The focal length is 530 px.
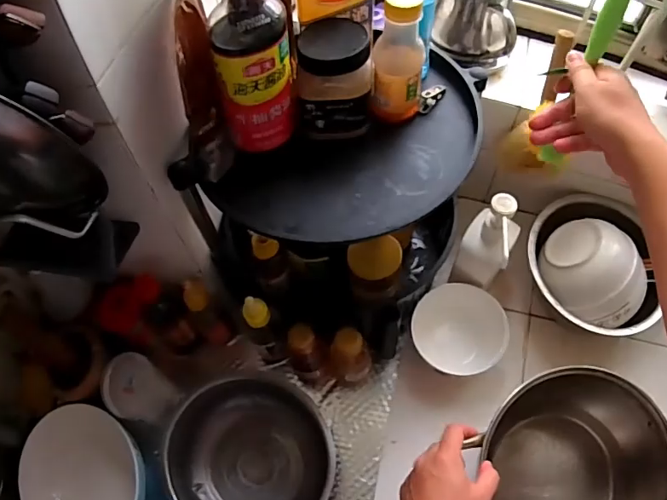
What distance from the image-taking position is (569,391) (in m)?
0.604

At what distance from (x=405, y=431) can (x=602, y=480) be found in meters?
0.285

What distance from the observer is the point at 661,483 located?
0.491 metres

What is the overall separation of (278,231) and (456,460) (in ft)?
0.928

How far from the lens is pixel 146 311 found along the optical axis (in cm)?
65.3

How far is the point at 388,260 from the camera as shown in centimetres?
61.4

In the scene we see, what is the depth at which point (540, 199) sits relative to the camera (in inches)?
27.65

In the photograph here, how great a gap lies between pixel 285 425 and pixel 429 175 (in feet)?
1.243

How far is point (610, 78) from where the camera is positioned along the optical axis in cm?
38.6

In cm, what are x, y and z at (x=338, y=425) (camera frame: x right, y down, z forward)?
(0.3, 23.0, 67.1)

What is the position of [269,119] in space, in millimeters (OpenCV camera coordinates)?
(-59, -115, 451)

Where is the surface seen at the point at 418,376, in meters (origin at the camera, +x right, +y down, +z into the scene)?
(0.113, 0.169, 0.683)

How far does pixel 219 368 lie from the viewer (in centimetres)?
75.5

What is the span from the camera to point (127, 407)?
61.6cm

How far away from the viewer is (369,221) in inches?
18.62
